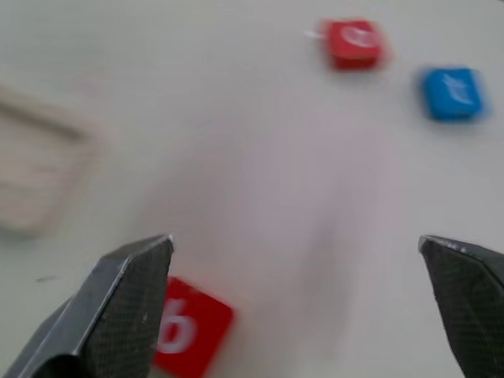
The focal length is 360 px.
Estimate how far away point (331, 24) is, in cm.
20.4
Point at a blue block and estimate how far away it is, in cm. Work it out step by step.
Location: (454, 96)
Endpoints: (424, 96), (482, 93)
Apparent size = sqrt((482 - 424)^2 + (96 - 93)^2) = 58 px
Physical size: about 3.1 cm
Distance from the camera = focal length * physical size / apparent size = 360 * 3.1 / 58 = 19.2 cm
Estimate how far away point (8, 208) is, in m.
0.160
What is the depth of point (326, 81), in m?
0.203
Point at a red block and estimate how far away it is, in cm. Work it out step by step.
Location: (195, 325)
Endpoints: (164, 369), (204, 293)
Apparent size = sqrt((204 - 164)^2 + (369 - 293)^2) = 86 px
Physical size: about 3.1 cm
Distance from the camera = focal length * physical size / apparent size = 360 * 3.1 / 86 = 13.0 cm
